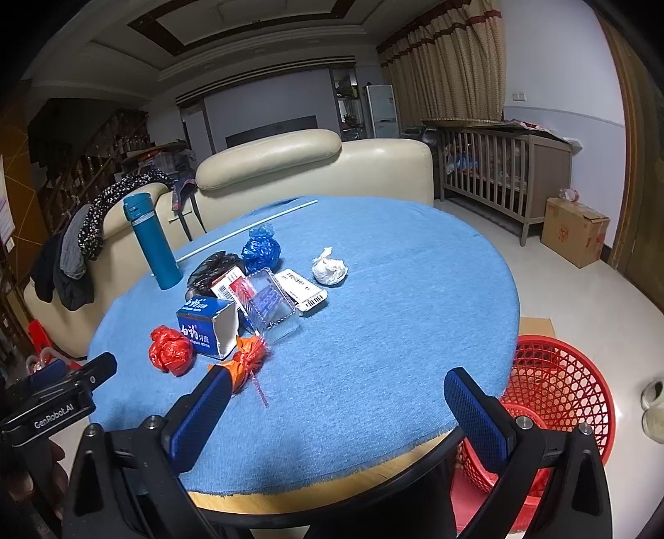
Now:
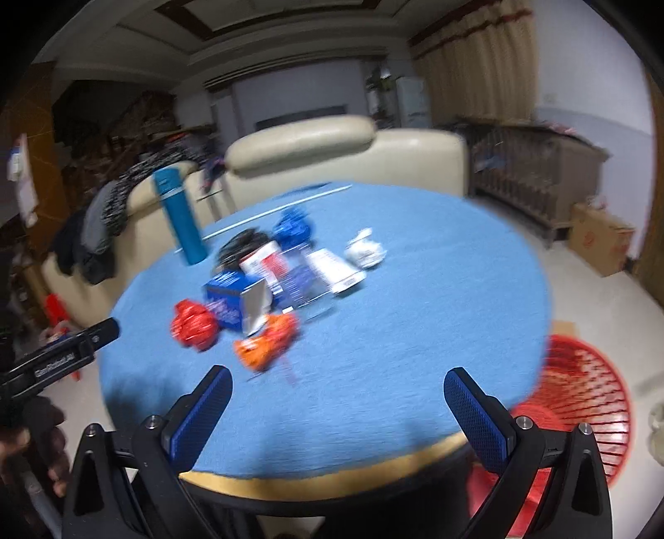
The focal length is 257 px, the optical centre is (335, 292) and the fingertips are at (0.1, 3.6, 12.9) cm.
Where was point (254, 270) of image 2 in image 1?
[223, 294]
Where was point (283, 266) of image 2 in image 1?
[250, 290]
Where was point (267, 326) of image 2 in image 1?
[237, 350]
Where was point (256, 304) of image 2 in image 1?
[226, 329]
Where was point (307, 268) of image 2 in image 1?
[273, 290]
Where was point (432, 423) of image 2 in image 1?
[399, 434]
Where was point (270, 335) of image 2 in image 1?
[241, 357]
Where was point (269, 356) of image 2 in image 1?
[242, 378]
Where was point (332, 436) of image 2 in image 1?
[305, 451]
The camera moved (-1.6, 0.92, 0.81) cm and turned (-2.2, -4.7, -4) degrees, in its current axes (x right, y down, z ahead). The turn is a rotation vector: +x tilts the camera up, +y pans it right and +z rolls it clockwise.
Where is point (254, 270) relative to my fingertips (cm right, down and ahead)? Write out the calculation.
Match in image 1: (223, 294)
Lens distortion: small
Without the rotation = (223, 294) rotated by (2.2, 4.7, 4) degrees = (248, 277)
Shift in y = 277 − 270 = 7 px, too small to triangulate
Depth by eye ≈ 31.0 cm
Right of the camera ≈ -10.2 cm
Down from the camera ≈ -2.9 cm
Offset = (right, down, depth) − fingertips = (-10.2, -2.9, 31.0) − (0.1, 3.6, 12.9) = (-10.3, -6.5, 18.1) cm
If I closed now, would that point be between the fingertips? no
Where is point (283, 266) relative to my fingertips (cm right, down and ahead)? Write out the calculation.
Match in image 1: (250, 290)
Lens distortion: too large to triangulate
Depth by eye ≈ 30.6 cm
Right of the camera ≈ -6.3 cm
Down from the camera ≈ -3.2 cm
Offset = (right, down, depth) − fingertips = (-6.3, -3.2, 30.6) − (0.1, 3.6, 12.9) = (-6.4, -6.8, 17.7) cm
If I closed now, would that point be between the fingertips? no
